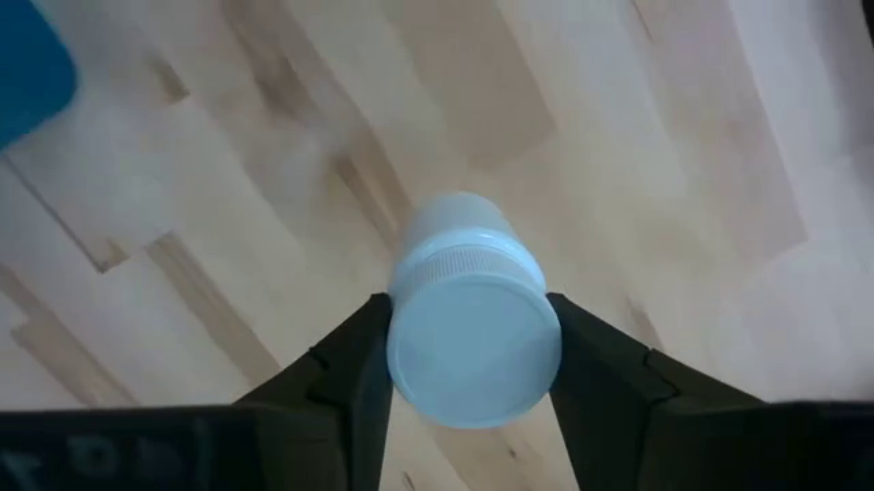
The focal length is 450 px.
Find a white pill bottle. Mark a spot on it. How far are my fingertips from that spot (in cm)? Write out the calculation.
Where the fingertips would meet: at (477, 317), depth ≈ 10.9 cm
White pill bottle: at (470, 314), depth ≈ 8.9 cm
Ahead = object depth - fingertip depth = 8.9 - 10.9 = -2.0 cm
Right of the fingertips ≈ -0.3 cm
Down from the fingertips ≈ -0.4 cm
Total distance = sqrt(ahead^2 + right^2 + down^2) = sqrt((-2.0)^2 + (-0.3)^2 + (-0.4)^2) = 2.1 cm
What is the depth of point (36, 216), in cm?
20.2
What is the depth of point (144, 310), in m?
0.216
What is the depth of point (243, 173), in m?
0.201
